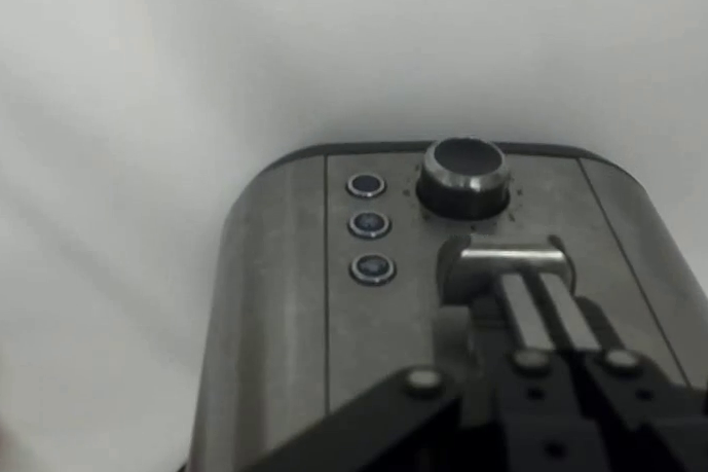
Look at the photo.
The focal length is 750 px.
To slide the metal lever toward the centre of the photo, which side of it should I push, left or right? right
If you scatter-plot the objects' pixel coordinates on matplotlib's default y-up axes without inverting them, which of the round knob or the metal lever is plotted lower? the round knob
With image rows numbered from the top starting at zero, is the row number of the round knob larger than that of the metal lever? no
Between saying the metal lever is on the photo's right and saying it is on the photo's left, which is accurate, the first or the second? the first
